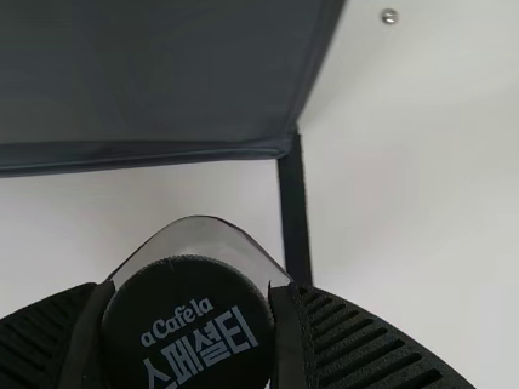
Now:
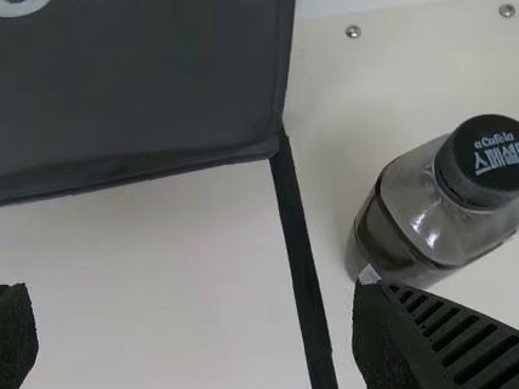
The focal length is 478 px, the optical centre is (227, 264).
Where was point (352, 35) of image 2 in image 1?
[387, 21]
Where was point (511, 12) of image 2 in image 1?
out of view
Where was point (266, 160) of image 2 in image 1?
[273, 160]
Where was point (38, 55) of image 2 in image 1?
[5, 23]
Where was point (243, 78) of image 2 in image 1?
[264, 74]
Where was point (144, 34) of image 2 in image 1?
[150, 14]
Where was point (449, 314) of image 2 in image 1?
on the gripper
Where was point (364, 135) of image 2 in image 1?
[386, 143]
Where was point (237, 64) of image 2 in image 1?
[260, 59]
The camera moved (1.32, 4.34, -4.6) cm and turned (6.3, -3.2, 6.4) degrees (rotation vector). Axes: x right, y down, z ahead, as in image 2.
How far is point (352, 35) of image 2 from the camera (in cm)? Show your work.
Same point in image 1: (387, 21)
Lens distortion: small
Corrected for the turn = (387, 21) rotated by (-6.3, 3.2, -6.4) degrees = (384, 63)
Disparity in x = 384 - 352 = 32 px
Pixels from centre = 384 - 227 = 157 px
Depth = (focal length · move right - pixels from centre · move ahead) / disparity = (478 · 1.32 - 157 · (-4.6)) / 32 = (630.96 - (-722.2)) / 32 = 1353.16 / 32 = 42.3 cm
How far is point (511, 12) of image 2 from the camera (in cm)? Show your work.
Same point in image 1: out of view, so can't triangulate
Depth by eye ≈ 42.3 cm
